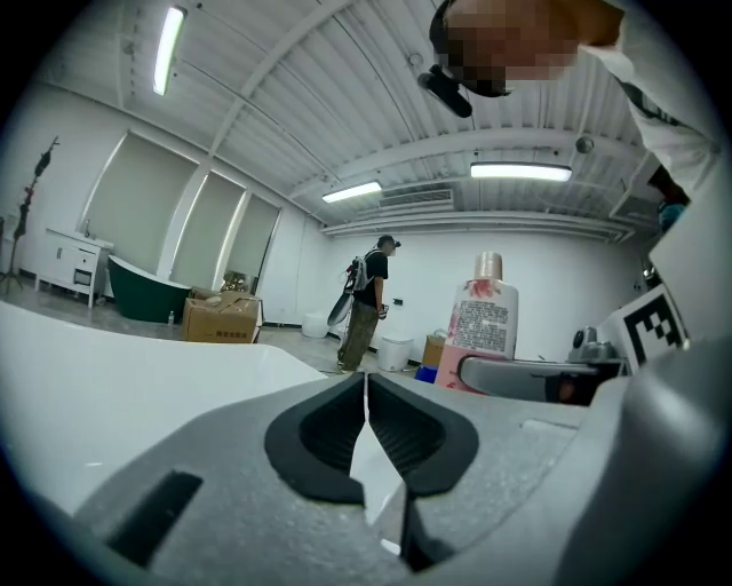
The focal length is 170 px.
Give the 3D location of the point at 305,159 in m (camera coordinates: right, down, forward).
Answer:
(-0.991, -2.161, 2.367)

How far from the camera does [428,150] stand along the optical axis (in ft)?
5.482

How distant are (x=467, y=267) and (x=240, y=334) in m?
3.492

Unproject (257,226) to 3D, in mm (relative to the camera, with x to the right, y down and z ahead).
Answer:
(-2262, -1350, 3152)

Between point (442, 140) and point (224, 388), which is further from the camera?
point (442, 140)

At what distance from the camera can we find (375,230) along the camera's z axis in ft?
12.404

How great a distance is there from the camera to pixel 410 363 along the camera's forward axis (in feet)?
9.562

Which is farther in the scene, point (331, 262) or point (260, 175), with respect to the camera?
point (331, 262)

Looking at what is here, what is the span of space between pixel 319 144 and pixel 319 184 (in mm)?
707

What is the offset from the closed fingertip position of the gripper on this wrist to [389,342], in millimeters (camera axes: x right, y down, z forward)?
(335, 718, 2356)

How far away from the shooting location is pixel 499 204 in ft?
7.664

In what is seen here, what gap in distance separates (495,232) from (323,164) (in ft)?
10.041

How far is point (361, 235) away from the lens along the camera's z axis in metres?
4.065

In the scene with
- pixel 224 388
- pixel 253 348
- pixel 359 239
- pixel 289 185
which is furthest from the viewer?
pixel 359 239

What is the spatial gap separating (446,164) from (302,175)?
249.0cm

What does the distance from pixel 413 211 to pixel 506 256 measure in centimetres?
177.9

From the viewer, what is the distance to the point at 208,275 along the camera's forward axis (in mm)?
2539

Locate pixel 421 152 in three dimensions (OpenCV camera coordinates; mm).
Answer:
(674, -1680, 1725)

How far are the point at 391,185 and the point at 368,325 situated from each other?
2.294 m

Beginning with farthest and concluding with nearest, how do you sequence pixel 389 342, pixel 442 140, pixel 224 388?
pixel 389 342 > pixel 442 140 > pixel 224 388

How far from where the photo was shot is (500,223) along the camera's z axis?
2.372 meters

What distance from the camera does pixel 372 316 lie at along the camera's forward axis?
2021mm

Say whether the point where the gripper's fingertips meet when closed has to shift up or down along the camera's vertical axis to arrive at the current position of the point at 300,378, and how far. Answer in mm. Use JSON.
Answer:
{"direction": "down", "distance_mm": 276}

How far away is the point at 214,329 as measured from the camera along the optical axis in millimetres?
1508

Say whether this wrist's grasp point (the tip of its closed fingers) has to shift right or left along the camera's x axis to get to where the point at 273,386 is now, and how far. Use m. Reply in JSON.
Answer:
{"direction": "left", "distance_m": 0.319}

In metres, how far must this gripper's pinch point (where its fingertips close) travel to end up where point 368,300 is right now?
1.881

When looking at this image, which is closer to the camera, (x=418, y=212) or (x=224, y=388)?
(x=224, y=388)
